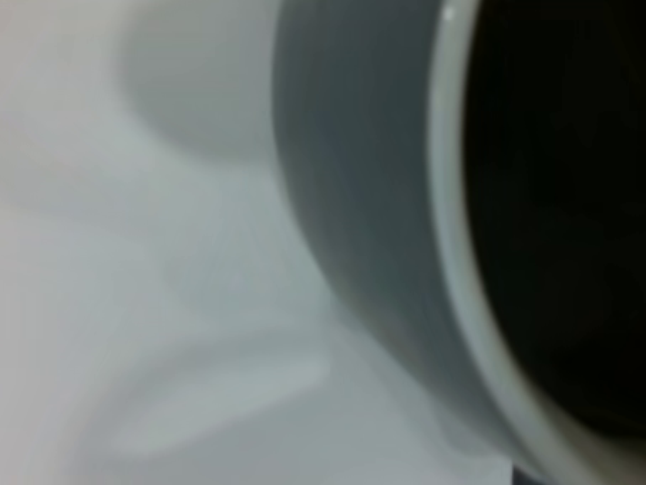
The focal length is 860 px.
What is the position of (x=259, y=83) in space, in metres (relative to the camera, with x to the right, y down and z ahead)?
(-0.011, -0.027, 0.148)

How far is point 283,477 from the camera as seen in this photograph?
0.513ft

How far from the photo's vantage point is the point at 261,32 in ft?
0.483

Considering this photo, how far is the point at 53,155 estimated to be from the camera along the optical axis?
0.463ft

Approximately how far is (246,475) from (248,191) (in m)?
0.051

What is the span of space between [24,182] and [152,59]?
0.094 ft

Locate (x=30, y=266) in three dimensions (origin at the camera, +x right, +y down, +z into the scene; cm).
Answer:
(-4.8, 0.4, 14.3)

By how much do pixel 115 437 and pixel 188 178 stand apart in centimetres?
4.7

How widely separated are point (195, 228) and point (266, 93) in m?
0.026

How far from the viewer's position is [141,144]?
0.471 ft

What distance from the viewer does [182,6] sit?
0.144 metres

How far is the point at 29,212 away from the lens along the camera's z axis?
0.464ft

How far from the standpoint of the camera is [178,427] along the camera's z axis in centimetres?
15.1

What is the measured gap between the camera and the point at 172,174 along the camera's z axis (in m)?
0.145

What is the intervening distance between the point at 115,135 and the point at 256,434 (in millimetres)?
58

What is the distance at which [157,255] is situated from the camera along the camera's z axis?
0.147 m

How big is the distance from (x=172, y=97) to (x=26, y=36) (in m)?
0.024

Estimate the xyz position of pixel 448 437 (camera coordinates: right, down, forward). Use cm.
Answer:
(2.4, 3.7, 16.3)
